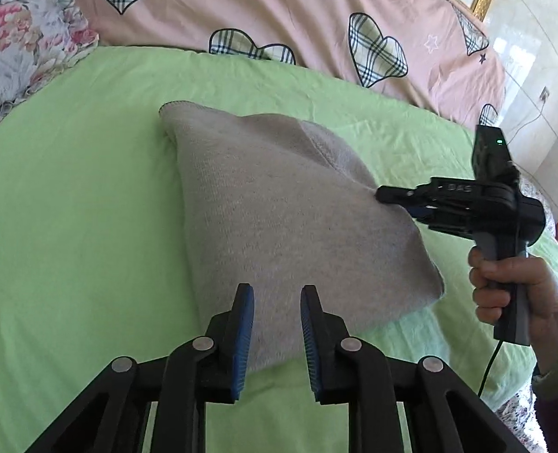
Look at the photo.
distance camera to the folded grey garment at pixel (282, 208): 21.4 centimetres.
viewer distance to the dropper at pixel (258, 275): Dropper not found.
